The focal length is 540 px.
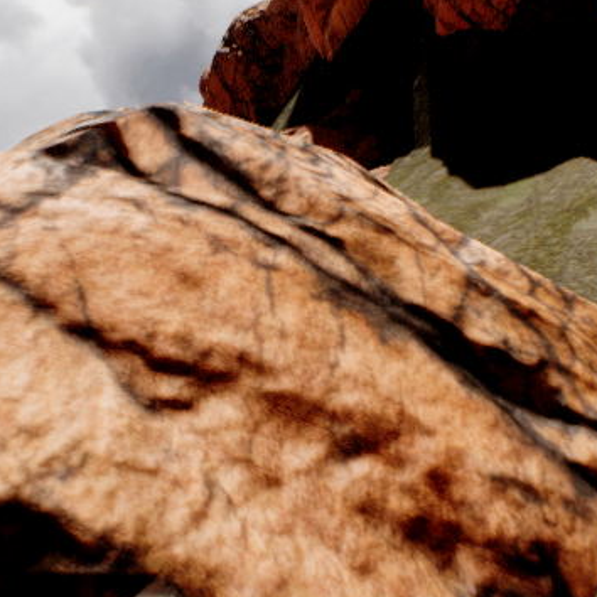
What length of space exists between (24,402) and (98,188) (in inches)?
122

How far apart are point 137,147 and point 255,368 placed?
11.6 ft

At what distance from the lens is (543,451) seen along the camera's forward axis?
20.8ft

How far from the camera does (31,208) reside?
5.34 meters

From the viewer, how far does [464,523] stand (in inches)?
207

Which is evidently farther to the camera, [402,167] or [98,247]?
[402,167]

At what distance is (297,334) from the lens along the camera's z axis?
224 inches

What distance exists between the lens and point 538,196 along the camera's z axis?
13.7 metres

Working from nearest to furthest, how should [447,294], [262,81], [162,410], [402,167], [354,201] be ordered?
[162,410] < [447,294] < [354,201] < [402,167] < [262,81]

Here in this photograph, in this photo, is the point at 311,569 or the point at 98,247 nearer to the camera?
the point at 311,569

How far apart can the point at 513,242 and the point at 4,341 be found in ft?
36.5

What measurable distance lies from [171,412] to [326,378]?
174cm

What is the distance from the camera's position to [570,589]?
5442 mm

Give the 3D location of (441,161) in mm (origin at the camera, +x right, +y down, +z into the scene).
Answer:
(4984, -4951, 20032)

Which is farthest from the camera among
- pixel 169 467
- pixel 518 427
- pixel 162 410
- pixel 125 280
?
pixel 518 427

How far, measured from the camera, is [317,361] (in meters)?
5.59

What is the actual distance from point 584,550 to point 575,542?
0.11 metres

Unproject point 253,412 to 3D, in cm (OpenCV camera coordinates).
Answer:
(-43, 103, 490)

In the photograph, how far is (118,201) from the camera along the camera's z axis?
598cm

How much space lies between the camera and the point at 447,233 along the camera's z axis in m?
8.67

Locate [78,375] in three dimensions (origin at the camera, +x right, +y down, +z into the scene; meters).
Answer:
(-1.77, 0.61, 4.15)

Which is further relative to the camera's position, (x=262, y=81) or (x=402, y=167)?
(x=262, y=81)

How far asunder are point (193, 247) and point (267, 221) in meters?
1.29
